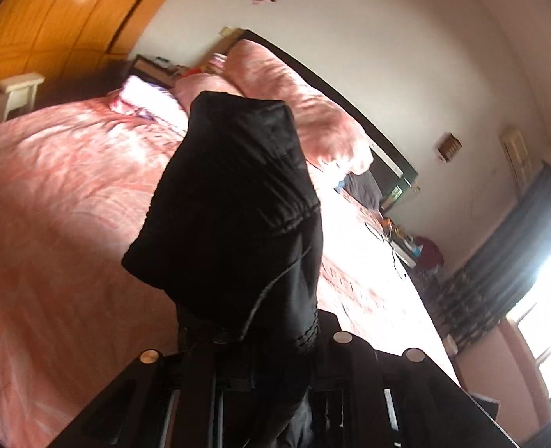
Verify: the spot at [411, 309] has smaller depth from the camera than the spot at [243, 209]. Return a boolean. false
Give the depth of the spot at [361, 184] relative to the camera. Measure in centimeters. Use a full sentence. From the viewpoint of this photo, the spot at [361, 184] is 171.0 cm away.
In this picture, how far from the camera is the spot at [228, 335]? Measure in centimeters. Use a full sentence. Relative to the camera, the spot at [228, 335] sits at a depth of 7.6 cm.
Give me the direct distance from the spot at [411, 309] to the spot at [243, 209]. Measure in centimeters. Use a full sentence. The vector from the spot at [411, 309] to the spot at [243, 209] has a length of 107.9 cm.
